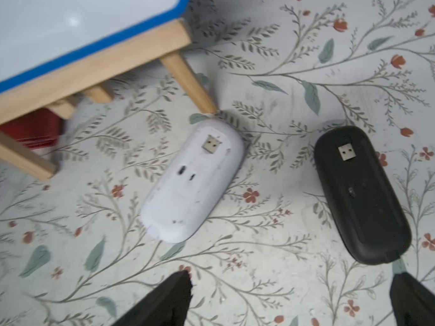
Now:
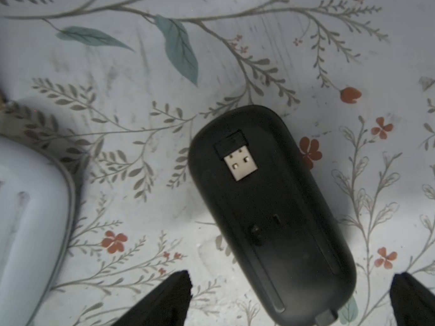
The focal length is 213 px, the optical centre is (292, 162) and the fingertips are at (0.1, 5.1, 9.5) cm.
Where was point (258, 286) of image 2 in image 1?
[348, 228]
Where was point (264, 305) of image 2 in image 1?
[349, 245]
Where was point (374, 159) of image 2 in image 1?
[421, 172]
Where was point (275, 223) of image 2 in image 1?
[363, 188]
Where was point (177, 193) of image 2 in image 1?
[295, 172]
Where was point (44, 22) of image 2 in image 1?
[247, 77]
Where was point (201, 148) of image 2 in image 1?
[324, 141]
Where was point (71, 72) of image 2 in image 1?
[253, 100]
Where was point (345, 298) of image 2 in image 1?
[405, 249]
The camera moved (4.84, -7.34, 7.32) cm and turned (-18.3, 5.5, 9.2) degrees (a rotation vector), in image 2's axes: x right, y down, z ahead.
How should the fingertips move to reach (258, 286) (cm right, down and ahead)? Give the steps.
Match in image 1: (348, 228)
Lens distortion: small
Without the rotation = (348, 228) rotated by (18.3, -5.5, -9.2) degrees = (329, 150)
Parallax in y = 150 - 286 = -136 px
Pixels from centre = 150 - 162 = -12 px
Depth = (focal length * move down - pixels from centre * move ahead) / parallax = (213 * (-7.34) - (-12) * 7.32) / (-136) = (-1563.42 - (-87.84)) / (-136) = -1475.58 / (-136) = 10.8 cm
Right of the camera ≈ -1.7 cm
Down from the camera ≈ 5.9 cm
From the fingertips = (right, down, depth) - fingertips = (-1.7, 5.9, 10.8) - (0.1, 5.1, 9.5) = (-1.8, 0.8, 1.3) cm
Between the fingers? maybe
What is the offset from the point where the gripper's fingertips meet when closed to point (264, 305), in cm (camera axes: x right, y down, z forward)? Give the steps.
Match in image 1: (349, 245)
Lens distortion: small
Without the rotation = (349, 245) rotated by (18.3, -5.5, -9.2) degrees = (331, 165)
Parallax in y = 165 - 305 = -140 px
Pixels from centre = 165 - 162 = 3 px
Depth = (focal length * move down - pixels from centre * move ahead) / parallax = (213 * (-7.34) - 3 * 7.32) / (-140) = (-1563.42 - 21.96) / (-140) = -1585.38 / (-140) = 11.3 cm
Right of the camera ≈ -1.5 cm
Down from the camera ≈ 7.1 cm
From the fingertips = (right, down, depth) - fingertips = (-1.5, 7.1, 11.3) - (0.1, 5.1, 9.5) = (-1.6, 2.0, 1.8) cm
Between the fingers? no
